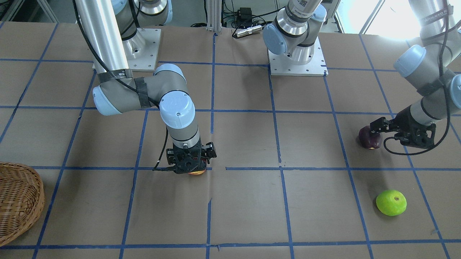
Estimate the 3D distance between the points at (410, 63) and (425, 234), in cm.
54.0
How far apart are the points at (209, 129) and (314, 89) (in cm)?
47.1
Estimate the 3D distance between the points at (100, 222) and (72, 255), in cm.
10.3
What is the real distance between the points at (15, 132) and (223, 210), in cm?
78.1
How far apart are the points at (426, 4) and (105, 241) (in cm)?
107.3
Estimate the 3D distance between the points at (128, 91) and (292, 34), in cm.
57.5
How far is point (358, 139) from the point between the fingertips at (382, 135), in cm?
8.4
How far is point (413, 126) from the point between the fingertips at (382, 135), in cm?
15.9
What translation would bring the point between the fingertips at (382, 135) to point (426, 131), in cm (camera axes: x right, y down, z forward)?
1.6, -1.4, -17.4
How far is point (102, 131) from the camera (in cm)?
90.4
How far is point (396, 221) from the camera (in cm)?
79.7
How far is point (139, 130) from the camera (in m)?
0.915
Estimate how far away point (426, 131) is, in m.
0.686
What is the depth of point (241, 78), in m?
1.053
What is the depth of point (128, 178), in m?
0.824
